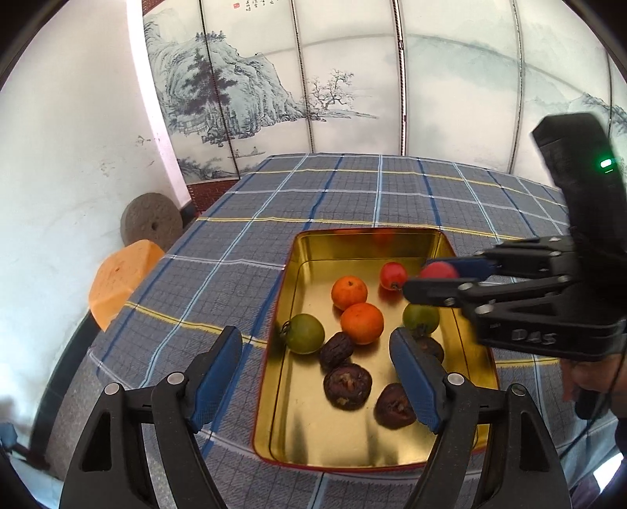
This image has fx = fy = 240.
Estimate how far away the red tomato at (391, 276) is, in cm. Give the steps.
True span ≈ 3.3 cm
Endpoints: (383, 288), (401, 264)
Span in the image = sqrt((401 - 383)^2 + (288 - 264)^2) = 30 px
Depth = focal length * true span / span in the image = 240 * 3.3 / 30 = 26.4 cm
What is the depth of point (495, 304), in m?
0.091
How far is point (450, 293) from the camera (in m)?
0.124
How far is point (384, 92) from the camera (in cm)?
73.1
